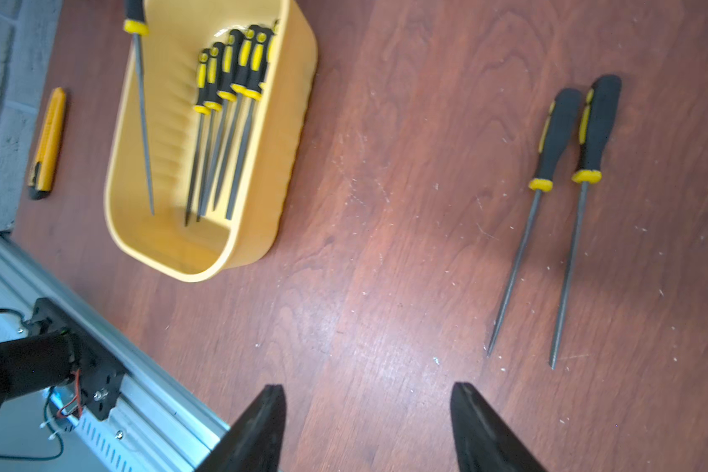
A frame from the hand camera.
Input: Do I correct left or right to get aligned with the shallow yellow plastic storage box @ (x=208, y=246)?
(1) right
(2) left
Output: (2)
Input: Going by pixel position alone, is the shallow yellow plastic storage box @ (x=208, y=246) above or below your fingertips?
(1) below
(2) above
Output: (2)
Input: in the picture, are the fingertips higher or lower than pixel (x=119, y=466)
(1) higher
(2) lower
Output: (1)
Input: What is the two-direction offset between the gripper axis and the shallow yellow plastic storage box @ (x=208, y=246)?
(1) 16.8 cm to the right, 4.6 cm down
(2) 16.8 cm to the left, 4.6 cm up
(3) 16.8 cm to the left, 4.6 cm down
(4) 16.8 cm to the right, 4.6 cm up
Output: (3)
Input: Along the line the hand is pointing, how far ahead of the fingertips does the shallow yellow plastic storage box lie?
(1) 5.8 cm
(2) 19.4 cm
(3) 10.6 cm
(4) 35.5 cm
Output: (2)
